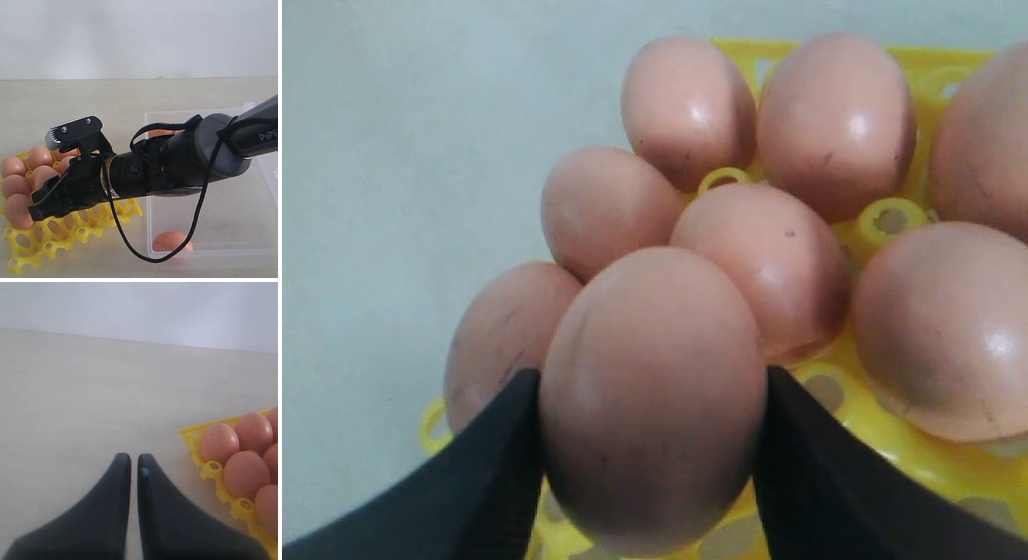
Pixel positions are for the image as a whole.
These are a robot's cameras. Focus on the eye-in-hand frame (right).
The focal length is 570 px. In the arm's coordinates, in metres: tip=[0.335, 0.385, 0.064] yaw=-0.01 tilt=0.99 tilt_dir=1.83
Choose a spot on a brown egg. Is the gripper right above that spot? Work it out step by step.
Brown egg: pixel (653, 403)
Spot straight below the gripper: (651, 407)
Offset right in the image ≈ 0.011 m
Offset up in the image ≈ -0.009 m
Image right, in the arm's axes = (cos(yaw), sin(yaw)) = (cos(-0.01), sin(-0.01)) = (1.000, -0.010)
Image up, in the arm's axes = (-sin(yaw), cos(yaw)) = (0.010, 1.000)
Move = offset right × image right + offset up × image up = 0.011 × (1.000, -0.010) + (-0.009) × (0.010, 1.000) = (0.011, -0.009) m
New position = tip + move = (0.335, 0.385) + (0.011, -0.009) = (0.346, 0.376) m
Length of the move = √(0.011² + (-0.009)²) = 0.014 m
Lined up (within 0.02 m)? 0.014 < 0.02, so yes
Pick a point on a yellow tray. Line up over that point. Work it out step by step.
Yellow tray: pixel (889, 217)
Spot straight below the gripper: (651, 407)
Offset right in the image ≈ 0.057 m
Offset up in the image ≈ 0.050 m
Image right, in the arm's axes = (cos(yaw), sin(yaw)) = (cos(-0.01), sin(-0.01)) = (1.000, -0.010)
Image up, in the arm's axes = (-sin(yaw), cos(yaw)) = (0.010, 1.000)
Move = offset right × image right + offset up × image up = 0.057 × (1.000, -0.010) + 0.050 × (0.010, 1.000) = (0.058, 0.049) m
New position = tip + move = (0.335, 0.385) + (0.058, 0.049) = (0.393, 0.434) m
Length of the move = √(0.058² + 0.049²) = 0.076 m
Lined up already (within 0.02 m)? 0.076 ≥ 0.02, so no
